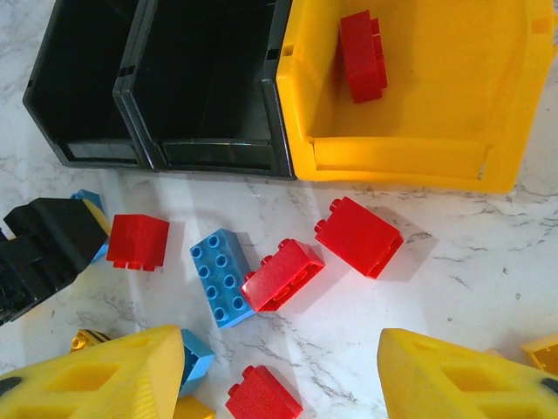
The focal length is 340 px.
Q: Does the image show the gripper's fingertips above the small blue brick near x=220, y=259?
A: No.
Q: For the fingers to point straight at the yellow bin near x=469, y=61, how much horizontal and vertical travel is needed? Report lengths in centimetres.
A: To aim the arm at the yellow bin near x=469, y=61, jog it 12.2 cm to the right and 6.9 cm up.
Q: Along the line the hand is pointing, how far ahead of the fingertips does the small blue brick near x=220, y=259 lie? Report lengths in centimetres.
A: The approach depth from the fingertips to the small blue brick near x=220, y=259 is about 13.6 cm.
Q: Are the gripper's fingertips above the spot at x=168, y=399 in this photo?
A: Yes.
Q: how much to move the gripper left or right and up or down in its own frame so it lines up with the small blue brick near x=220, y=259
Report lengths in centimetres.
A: The in-plane displacement from the gripper axis to the small blue brick near x=220, y=259 amounts to 4.3 cm to the left and 5.9 cm down.
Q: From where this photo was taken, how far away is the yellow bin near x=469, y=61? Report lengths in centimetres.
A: The distance from the camera to the yellow bin near x=469, y=61 is 22.2 cm.
